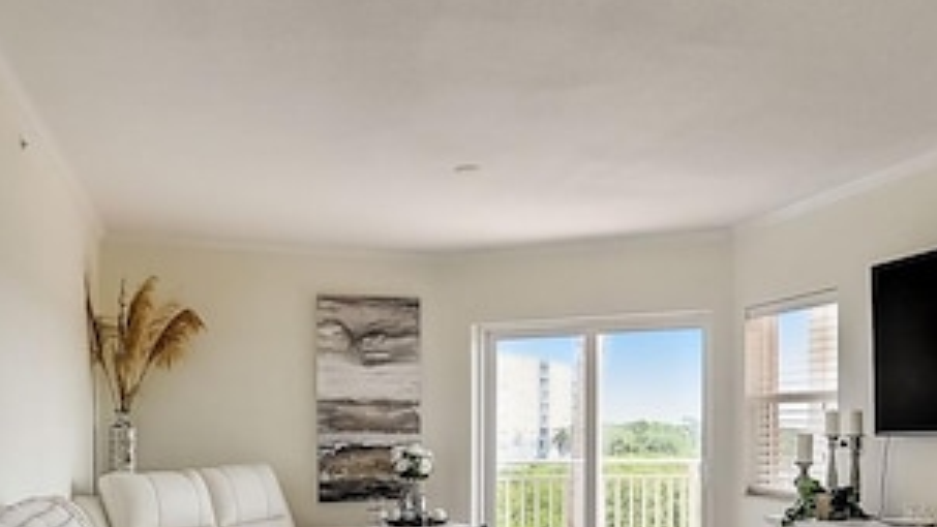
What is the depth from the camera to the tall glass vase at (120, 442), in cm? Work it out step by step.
Opposite edges: (122, 411), (122, 472)
Physical span parallel to the image plane: about 35.8 cm
Apparent span = 472 - 411 = 61 px
Focal length: about 970 px
Distance = focal length * physical span / apparent span = 970 * 35.8 / 61 = 569.3 cm
